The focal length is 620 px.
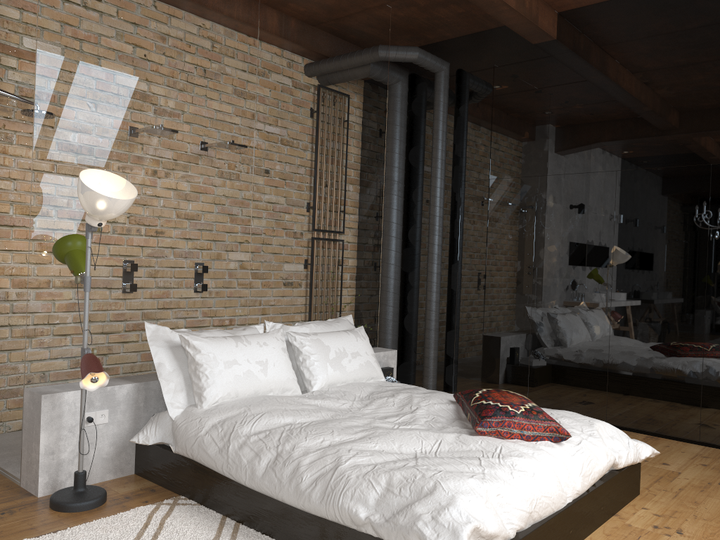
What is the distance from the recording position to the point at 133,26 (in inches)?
138

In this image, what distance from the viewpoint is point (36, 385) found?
3.17m

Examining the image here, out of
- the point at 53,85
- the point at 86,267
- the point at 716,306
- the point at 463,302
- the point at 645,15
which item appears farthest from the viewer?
the point at 463,302

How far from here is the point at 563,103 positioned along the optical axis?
518 cm

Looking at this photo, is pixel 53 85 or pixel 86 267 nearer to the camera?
pixel 86 267

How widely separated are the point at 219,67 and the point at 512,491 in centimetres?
303

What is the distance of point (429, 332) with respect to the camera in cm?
571

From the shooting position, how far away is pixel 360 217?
16.5 ft

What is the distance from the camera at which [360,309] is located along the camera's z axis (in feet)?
16.7

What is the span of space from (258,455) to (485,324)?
10.8ft

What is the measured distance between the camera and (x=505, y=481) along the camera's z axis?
2405mm

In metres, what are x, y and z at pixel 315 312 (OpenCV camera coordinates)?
(-0.34, 0.32, 4.69)

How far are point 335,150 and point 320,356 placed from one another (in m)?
1.71

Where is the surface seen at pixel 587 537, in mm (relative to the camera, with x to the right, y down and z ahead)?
(1019, 1198, 2793)

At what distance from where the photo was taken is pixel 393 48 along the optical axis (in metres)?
5.36

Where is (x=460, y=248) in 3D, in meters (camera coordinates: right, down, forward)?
(0.93, -0.20, 5.80)

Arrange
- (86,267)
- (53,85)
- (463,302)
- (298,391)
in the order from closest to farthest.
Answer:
(86,267), (53,85), (298,391), (463,302)

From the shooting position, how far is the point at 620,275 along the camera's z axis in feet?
15.9

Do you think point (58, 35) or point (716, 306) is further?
point (716, 306)

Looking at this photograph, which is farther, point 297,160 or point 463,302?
point 463,302

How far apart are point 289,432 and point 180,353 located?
0.88m

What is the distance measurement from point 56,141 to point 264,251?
4.93 ft

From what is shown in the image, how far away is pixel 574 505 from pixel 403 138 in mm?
4108
